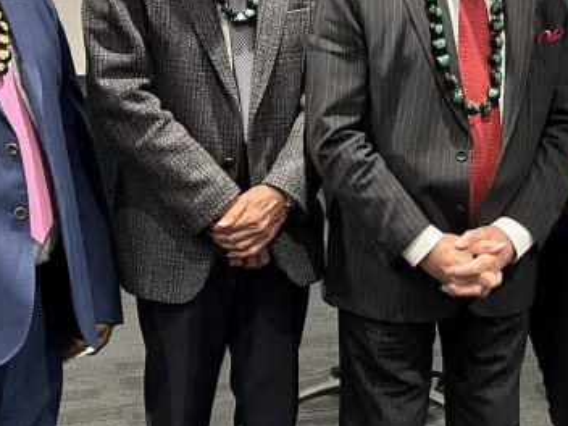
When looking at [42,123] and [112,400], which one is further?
[112,400]

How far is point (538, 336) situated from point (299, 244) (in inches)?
23.9

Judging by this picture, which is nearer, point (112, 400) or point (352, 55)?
point (352, 55)

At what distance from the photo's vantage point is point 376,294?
6.59 feet

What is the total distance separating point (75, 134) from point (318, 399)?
1.87m

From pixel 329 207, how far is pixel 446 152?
283 millimetres

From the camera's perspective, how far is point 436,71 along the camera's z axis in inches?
74.8

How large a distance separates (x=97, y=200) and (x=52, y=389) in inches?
14.3

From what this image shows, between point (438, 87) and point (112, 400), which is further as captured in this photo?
point (112, 400)

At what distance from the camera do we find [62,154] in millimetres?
1916

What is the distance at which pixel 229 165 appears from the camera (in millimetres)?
2048

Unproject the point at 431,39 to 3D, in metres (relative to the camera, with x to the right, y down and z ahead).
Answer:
(0.28, -0.33, 1.90)

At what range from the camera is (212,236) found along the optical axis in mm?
2018

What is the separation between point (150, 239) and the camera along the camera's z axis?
206cm

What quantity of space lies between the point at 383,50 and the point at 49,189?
65 cm

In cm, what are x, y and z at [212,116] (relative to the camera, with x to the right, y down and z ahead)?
(-14, -19, 203)

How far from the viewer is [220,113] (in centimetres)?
203

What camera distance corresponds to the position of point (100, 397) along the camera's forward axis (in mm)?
3803

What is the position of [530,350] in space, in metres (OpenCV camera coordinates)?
(1.07, 0.60, 4.45)

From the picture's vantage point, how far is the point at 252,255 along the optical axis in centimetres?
203

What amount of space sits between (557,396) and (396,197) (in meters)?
0.71
